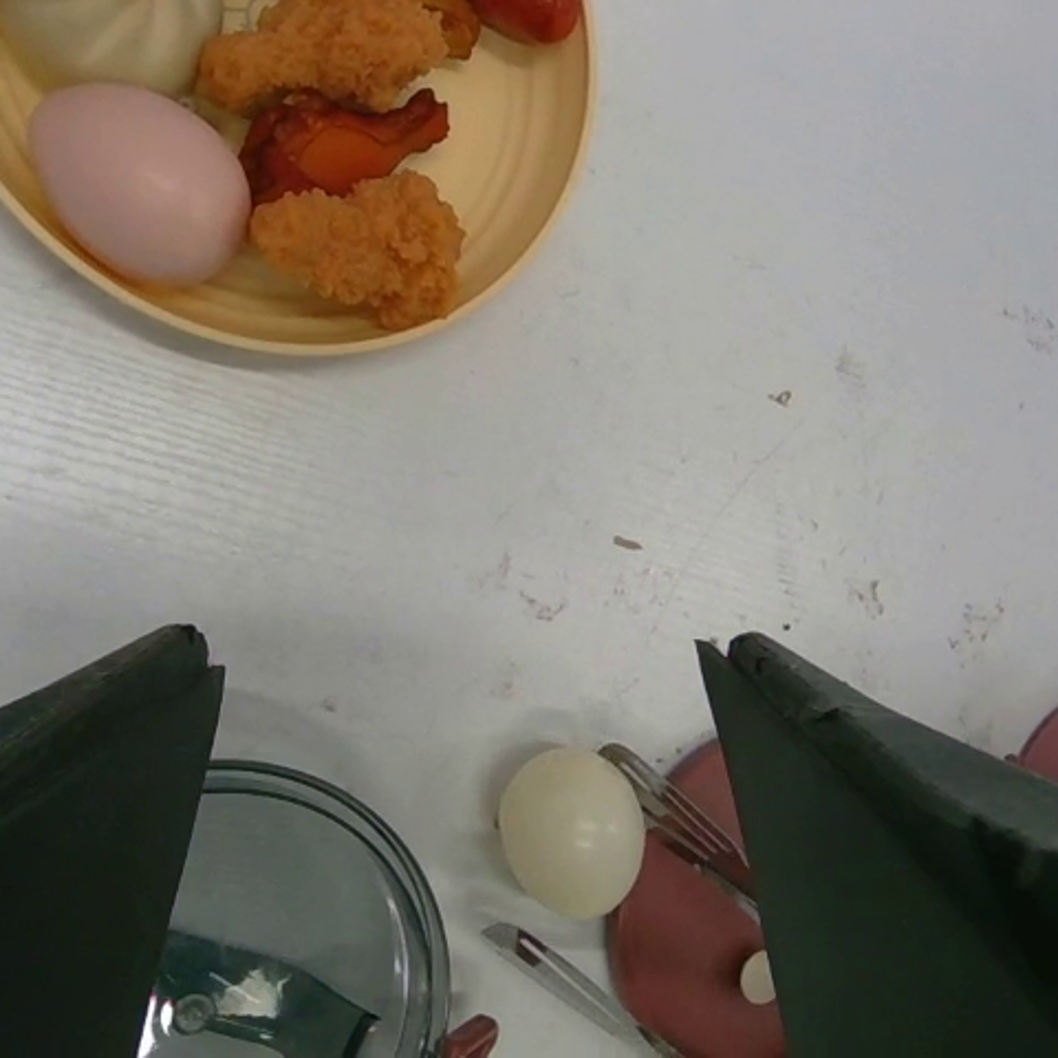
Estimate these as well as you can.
If the robot picked up the whitish egg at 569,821, which horizontal direction would it need to carry it to reach the food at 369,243?
left
Relative to the photo, should the whitish egg be pushed down or up so it arrives at the food?
up
Looking at the picture, is the whitish egg down or up from the yellow plate at 519,89? Just say which.
down
Is the whitish egg under 0.11 meters wide?
Yes
